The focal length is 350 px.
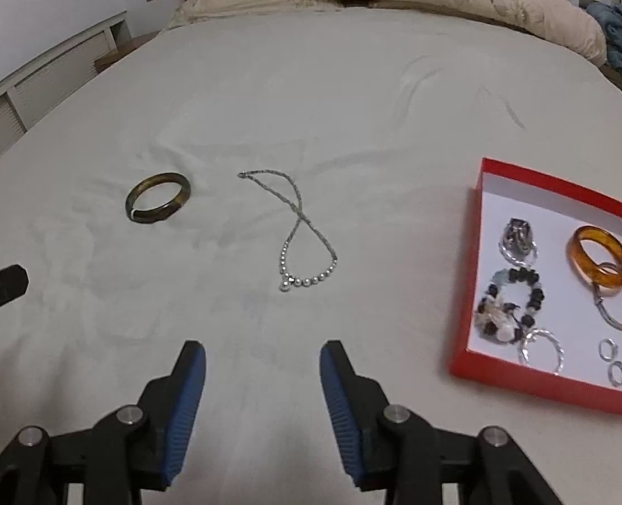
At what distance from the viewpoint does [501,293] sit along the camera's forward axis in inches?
9.27

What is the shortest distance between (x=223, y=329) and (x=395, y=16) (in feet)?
3.58

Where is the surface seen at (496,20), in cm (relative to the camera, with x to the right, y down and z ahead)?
(68.7, -80.1, 87.8)

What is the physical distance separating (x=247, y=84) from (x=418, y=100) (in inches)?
11.21

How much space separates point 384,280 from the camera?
253mm

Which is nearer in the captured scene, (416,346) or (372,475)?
(372,475)

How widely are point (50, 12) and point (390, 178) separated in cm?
176.9

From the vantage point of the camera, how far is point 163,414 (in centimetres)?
7.5

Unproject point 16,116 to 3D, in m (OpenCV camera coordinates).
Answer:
(-1.253, -0.618, 1.005)

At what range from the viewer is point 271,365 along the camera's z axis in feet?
0.71

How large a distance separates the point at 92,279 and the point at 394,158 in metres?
0.33

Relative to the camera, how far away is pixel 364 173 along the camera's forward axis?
339 mm

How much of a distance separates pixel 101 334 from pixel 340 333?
187mm

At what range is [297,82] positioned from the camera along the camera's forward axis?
51.9cm

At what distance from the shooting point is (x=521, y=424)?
0.17 m

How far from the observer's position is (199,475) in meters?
0.17

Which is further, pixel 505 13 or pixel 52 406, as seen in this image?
pixel 505 13

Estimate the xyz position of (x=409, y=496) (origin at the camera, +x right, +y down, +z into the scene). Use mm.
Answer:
(22, 48, 54)

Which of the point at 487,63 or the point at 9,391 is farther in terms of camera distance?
the point at 487,63

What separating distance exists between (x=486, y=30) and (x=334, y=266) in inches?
41.30

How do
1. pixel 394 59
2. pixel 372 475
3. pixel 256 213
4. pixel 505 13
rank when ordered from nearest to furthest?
pixel 372 475
pixel 256 213
pixel 394 59
pixel 505 13

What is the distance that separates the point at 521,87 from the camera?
0.51m

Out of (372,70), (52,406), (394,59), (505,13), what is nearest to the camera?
(52,406)
